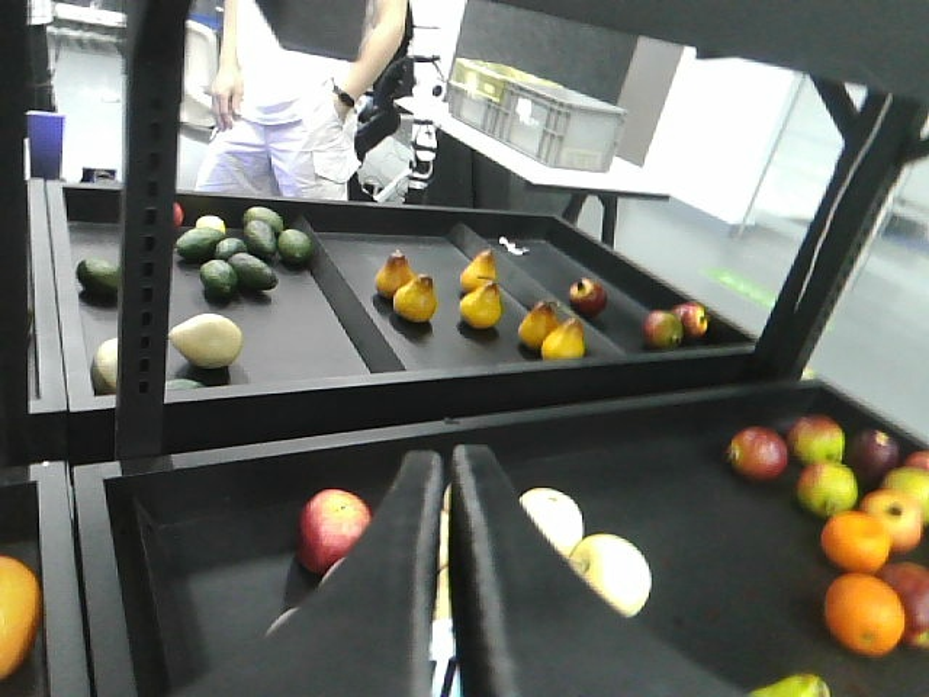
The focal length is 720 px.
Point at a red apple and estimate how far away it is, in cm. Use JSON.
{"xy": [588, 296], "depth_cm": 142.5}
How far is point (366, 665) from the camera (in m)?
0.06
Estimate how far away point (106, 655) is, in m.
0.53
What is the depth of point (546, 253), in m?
1.80
